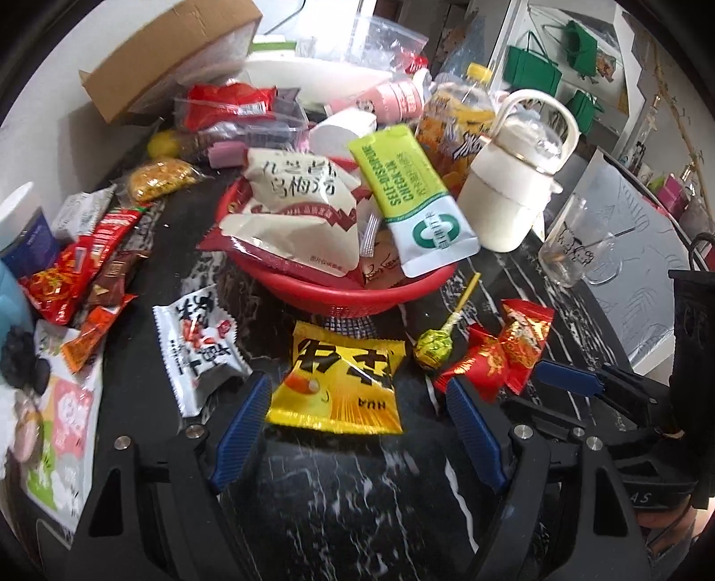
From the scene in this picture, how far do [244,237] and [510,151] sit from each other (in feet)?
0.83

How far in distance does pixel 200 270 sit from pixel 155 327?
6.2cm

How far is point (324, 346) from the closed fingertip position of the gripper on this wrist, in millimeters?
25

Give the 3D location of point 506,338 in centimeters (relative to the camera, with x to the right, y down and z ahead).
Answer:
(11.9, 2.8, 19.3)

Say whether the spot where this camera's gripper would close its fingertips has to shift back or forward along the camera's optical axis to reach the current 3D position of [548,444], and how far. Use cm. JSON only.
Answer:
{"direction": "back", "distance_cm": 6.7}

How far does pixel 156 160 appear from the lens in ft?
0.84

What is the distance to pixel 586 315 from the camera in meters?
0.28

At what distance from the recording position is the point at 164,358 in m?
0.15

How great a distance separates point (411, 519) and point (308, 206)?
0.19m

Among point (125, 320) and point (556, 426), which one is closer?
point (556, 426)

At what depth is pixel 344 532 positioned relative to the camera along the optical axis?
4.38 inches

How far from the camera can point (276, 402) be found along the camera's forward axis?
0.13 m

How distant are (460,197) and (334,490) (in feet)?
1.03

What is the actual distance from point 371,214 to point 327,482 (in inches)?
6.67

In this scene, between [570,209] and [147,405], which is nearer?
[147,405]

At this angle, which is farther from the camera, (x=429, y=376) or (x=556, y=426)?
(x=429, y=376)

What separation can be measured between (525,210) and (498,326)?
0.422 ft

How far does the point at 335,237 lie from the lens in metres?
0.14

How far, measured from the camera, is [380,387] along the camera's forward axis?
0.13 meters

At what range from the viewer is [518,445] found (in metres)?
0.07

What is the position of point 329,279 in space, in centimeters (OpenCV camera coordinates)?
(-1.4, -1.3, 14.6)

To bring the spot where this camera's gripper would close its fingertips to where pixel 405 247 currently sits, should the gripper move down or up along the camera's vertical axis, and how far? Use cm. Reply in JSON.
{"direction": "up", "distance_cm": 7.0}

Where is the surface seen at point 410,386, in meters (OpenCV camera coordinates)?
(0.036, 0.056, 0.176)

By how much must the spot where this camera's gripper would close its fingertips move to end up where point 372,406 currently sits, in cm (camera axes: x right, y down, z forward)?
(0.8, 1.7, 0.1)

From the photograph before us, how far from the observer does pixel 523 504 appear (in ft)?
0.14

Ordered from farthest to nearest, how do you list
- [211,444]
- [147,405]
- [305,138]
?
[305,138] → [147,405] → [211,444]

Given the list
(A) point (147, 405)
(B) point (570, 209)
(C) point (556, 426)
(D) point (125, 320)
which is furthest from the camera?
(B) point (570, 209)
